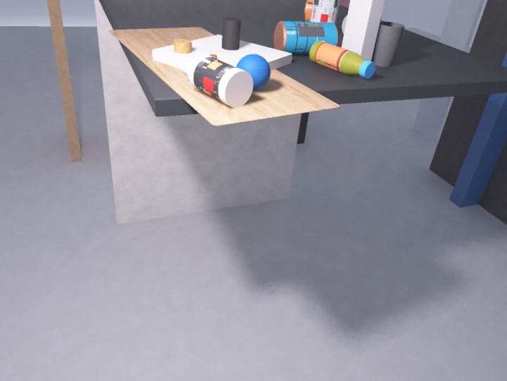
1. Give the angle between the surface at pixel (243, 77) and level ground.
90 degrees
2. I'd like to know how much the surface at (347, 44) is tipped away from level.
90 degrees
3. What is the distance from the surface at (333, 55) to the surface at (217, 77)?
30 centimetres
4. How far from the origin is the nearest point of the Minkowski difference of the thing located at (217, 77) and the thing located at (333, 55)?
25 centimetres
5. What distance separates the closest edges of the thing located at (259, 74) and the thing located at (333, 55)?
18 centimetres
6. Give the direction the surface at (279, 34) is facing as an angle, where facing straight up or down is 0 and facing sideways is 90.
90 degrees
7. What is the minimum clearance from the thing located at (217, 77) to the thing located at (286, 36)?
24 centimetres
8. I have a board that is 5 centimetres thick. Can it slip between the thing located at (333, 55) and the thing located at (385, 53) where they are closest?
yep
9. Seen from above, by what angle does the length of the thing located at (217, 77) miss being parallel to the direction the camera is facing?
46 degrees
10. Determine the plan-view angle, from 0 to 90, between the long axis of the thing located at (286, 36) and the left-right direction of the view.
17 degrees
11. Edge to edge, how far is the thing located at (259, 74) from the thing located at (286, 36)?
19 centimetres
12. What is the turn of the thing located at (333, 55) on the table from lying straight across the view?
50 degrees
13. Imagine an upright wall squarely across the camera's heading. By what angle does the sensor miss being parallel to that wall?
32 degrees
